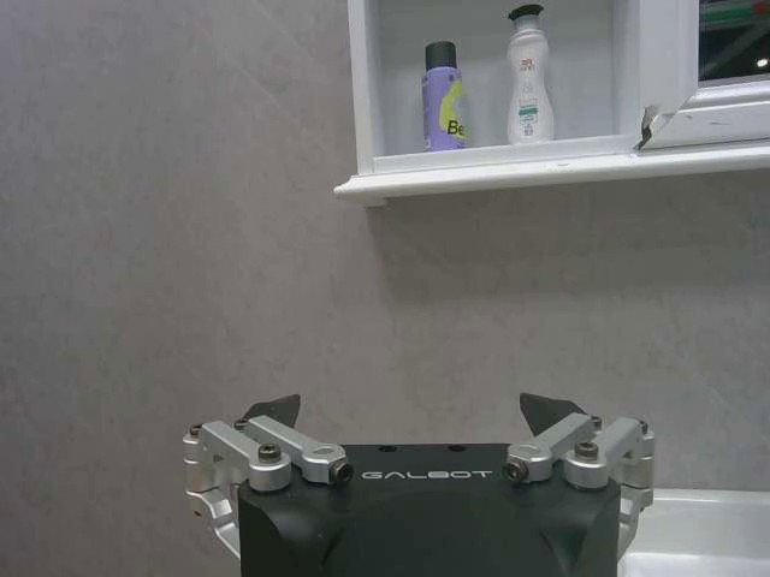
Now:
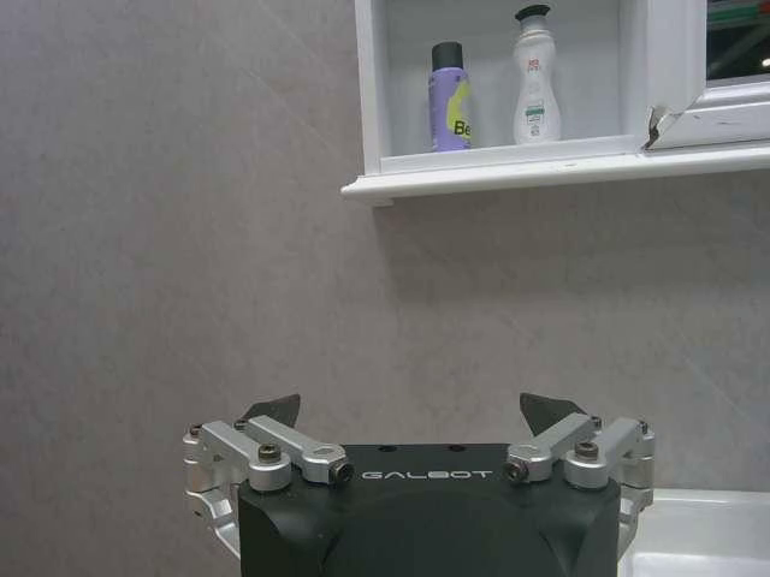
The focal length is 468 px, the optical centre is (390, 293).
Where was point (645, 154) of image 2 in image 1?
[638, 154]
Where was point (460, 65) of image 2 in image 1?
[453, 65]
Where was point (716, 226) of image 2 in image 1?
[709, 226]
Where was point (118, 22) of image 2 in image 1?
[111, 21]
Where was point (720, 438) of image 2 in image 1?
[713, 438]
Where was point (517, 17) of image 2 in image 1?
[511, 16]
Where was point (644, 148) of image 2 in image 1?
[636, 148]
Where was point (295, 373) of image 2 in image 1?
[289, 373]
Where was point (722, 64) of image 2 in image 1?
[717, 64]
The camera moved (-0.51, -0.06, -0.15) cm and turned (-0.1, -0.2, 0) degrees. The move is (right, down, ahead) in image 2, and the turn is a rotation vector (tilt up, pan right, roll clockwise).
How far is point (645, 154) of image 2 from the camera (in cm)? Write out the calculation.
Same point in image 1: (638, 154)
Lens distortion: small
With the camera's turn undone = (638, 154) rotated by (0.1, 0.2, 0) degrees = (640, 153)
Shift in x = 640 - 645 = -5 px, too small to triangulate
Depth ≈ 42.7 cm
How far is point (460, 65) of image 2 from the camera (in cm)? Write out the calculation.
Same point in image 1: (453, 65)
Lens distortion: small
With the camera's turn undone = (453, 65) rotated by (0.1, 0.2, 0) degrees = (455, 64)
Shift in x = 455 - 460 = -5 px, too small to triangulate
Depth ≈ 49.5 cm
